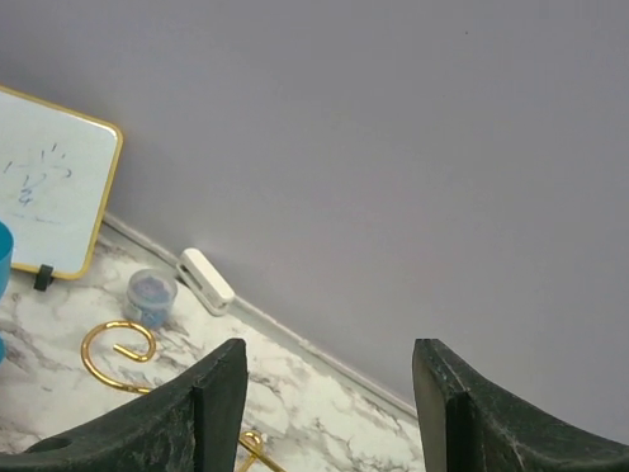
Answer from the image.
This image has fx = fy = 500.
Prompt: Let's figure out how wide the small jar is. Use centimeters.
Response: Approximately 5.7 cm.

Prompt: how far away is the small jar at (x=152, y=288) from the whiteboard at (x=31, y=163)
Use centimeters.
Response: Approximately 20.9 cm.

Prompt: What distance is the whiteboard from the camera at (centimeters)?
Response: Approximately 60.1 cm.

